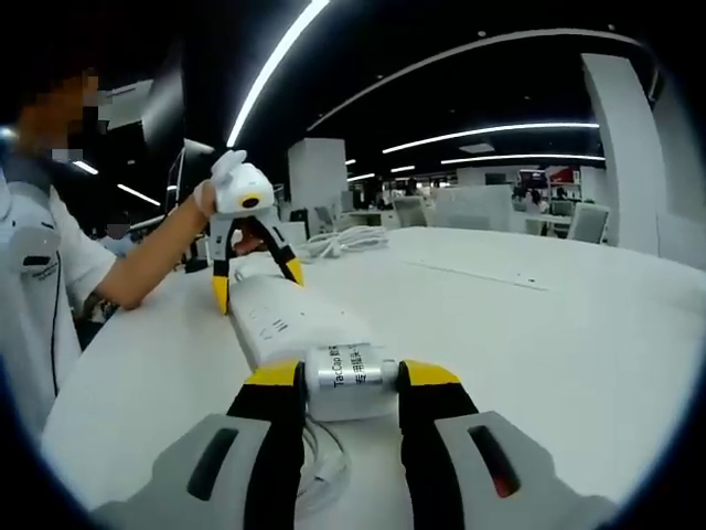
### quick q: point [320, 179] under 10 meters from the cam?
Yes.

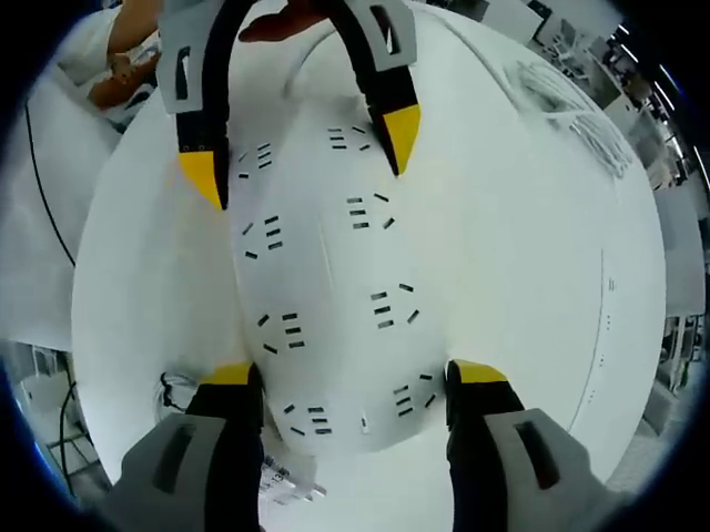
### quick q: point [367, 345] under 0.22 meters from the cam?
Yes.

